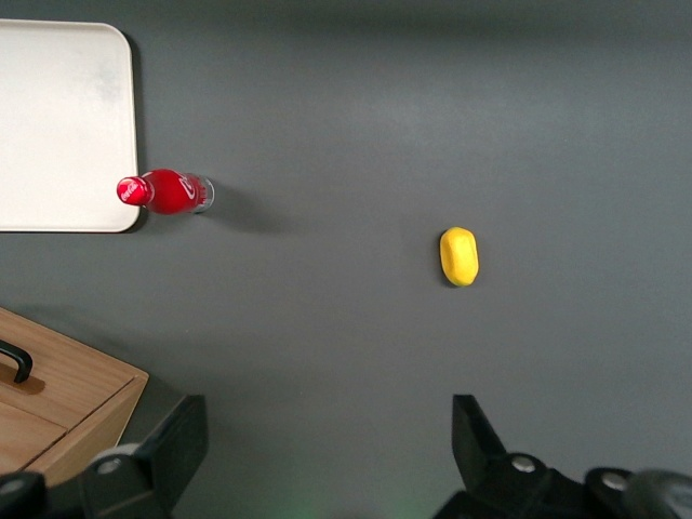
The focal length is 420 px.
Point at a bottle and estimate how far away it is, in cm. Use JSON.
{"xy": [167, 191], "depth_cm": 43.6}
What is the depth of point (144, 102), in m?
0.552
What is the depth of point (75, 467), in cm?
46.4
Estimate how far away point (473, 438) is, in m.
0.107
